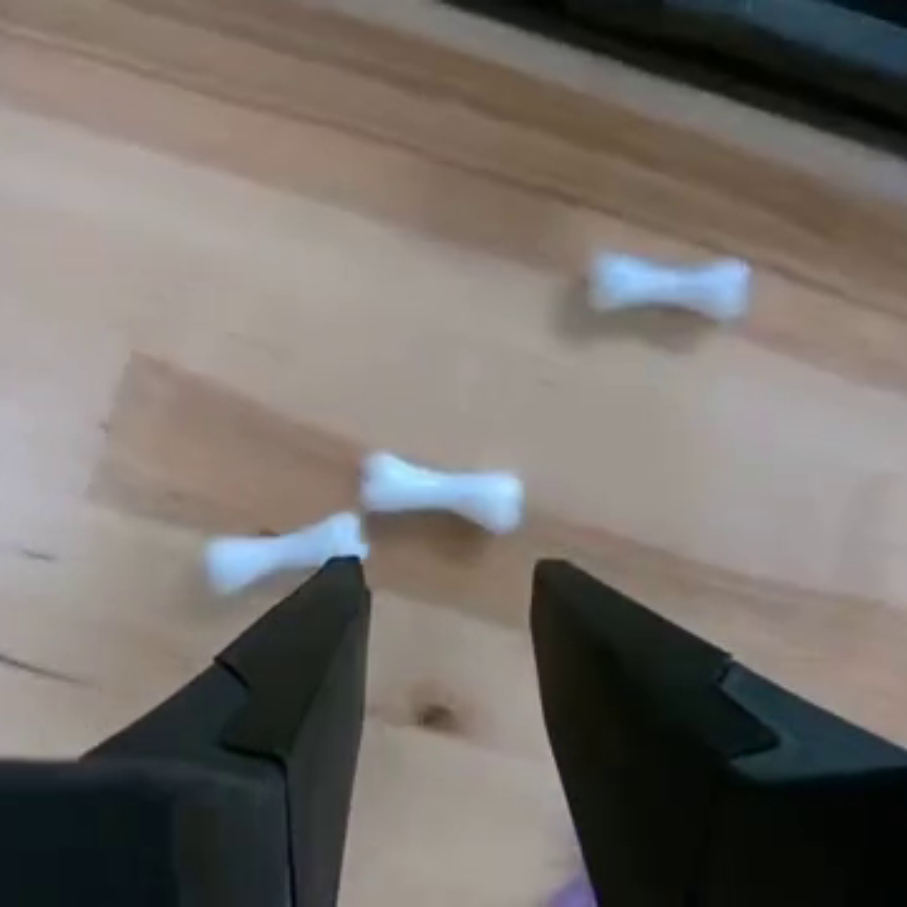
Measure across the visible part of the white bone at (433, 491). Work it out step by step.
Physical size ≈ 2.5 cm
Edges: (364, 481), (523, 505)
Size in pixels = √((523 − 364)² + (505 − 481)²) = 161 px
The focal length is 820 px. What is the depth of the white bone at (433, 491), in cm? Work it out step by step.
Depth = focal length × physical size / size in pixels = 820 × 2.5 / 161 = 12.7 cm
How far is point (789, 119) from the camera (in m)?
0.13
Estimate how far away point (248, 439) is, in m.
0.13
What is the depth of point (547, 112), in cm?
12.6
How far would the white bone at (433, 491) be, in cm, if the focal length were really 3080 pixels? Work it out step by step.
Depth = focal length × physical size / size in pixels = 3080 × 2.5 / 161 = 47.8 cm
